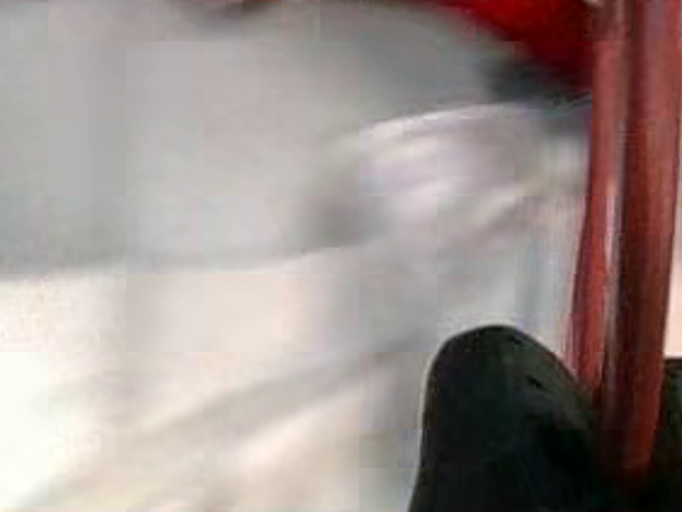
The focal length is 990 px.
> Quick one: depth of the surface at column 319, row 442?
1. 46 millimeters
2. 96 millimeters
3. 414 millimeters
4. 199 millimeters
4
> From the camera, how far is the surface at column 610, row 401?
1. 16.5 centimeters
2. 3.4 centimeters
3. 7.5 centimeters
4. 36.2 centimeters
3
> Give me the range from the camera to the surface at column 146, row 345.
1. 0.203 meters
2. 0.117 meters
1
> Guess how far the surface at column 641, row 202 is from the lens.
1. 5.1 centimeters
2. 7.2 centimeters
2
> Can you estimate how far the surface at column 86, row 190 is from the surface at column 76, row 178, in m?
0.004 meters
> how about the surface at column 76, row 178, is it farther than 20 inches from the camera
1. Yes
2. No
2
